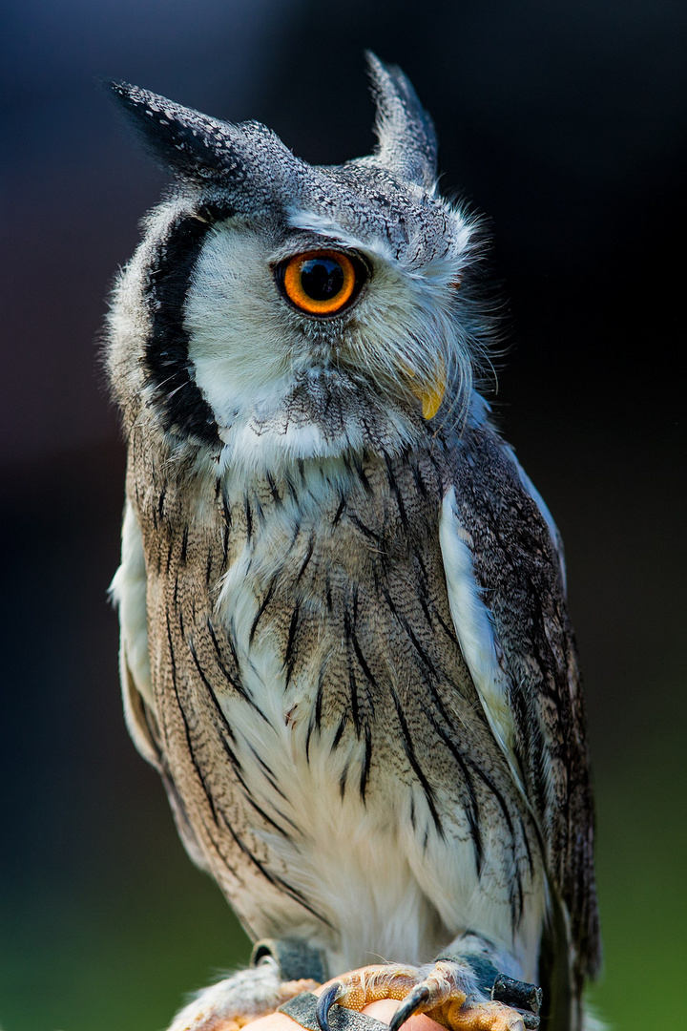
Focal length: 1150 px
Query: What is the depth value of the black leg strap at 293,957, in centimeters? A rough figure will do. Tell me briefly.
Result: Maybe 25 cm.
